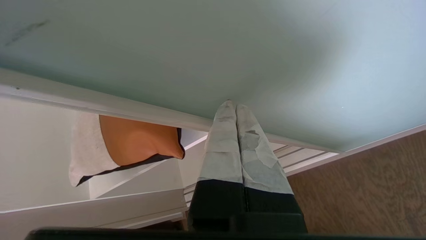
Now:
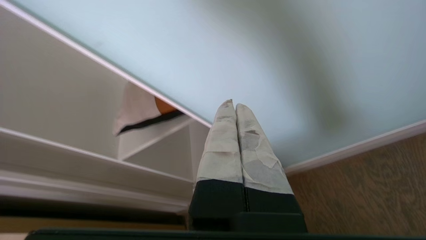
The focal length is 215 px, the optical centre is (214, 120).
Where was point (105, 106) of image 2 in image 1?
[60, 140]
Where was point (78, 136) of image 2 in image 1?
[31, 190]
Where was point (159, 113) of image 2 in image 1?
[117, 165]
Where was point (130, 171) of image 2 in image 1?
[108, 205]
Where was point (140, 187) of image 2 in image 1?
[123, 219]
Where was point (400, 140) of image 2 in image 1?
[405, 137]
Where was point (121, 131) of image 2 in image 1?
[80, 181]
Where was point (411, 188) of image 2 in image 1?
[416, 192]
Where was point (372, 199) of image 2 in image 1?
[373, 204]
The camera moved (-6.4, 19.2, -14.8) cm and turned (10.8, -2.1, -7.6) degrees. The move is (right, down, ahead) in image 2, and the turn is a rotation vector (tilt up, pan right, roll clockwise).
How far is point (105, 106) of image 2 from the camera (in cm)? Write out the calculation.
Same point in image 1: (60, 140)
Lens distortion: small
With the camera's turn undone = (60, 140) rotated by (-10.8, 2.1, 7.6) degrees = (64, 160)
Disparity in y = 160 − 106 = 54 px
Pixels from centre = 160 − 120 = 40 px
Depth = (focal length × move down − pixels from centre × move ahead) / disparity = (215 × 19.2 − 40 × (-14.8)) / 54 = (4128 − (-592)) / 54 = 4720 / 54 = 87.4 cm
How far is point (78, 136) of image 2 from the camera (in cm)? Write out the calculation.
Same point in image 1: (31, 190)
Lens distortion: small
With the camera's turn undone = (31, 190) rotated by (-10.8, 2.1, 7.6) degrees = (21, 209)
Disparity in y = 209 − 136 = 73 px
Pixels from centre = 209 − 120 = 89 px
Depth = (focal length × move down − pixels from centre × move ahead) / disparity = (215 × 19.2 − 89 × (-14.8)) / 73 = (4128 − (-1317.2)) / 73 = 5445.2 / 73 = 74.6 cm
